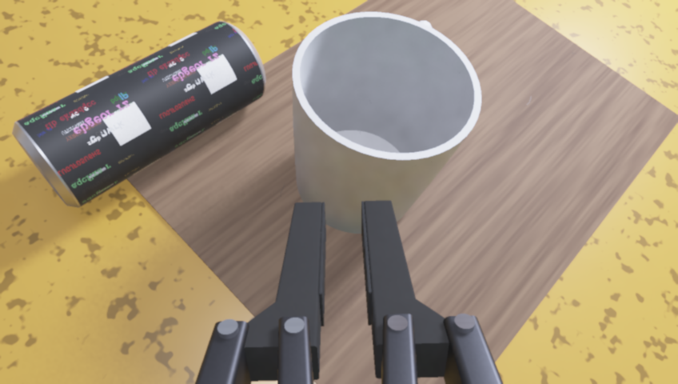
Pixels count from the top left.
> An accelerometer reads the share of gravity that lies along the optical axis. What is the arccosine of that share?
About 31 deg.
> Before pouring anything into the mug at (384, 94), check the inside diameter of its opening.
About 3.3 inches.
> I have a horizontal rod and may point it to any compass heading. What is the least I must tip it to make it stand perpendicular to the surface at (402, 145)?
About 6 deg.
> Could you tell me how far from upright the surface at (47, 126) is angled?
About 90 deg.
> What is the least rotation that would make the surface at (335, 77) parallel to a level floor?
About 85 deg.
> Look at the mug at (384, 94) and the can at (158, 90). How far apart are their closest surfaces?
About 1.4 inches.
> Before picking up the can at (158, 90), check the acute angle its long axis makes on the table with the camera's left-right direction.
About 44 deg.
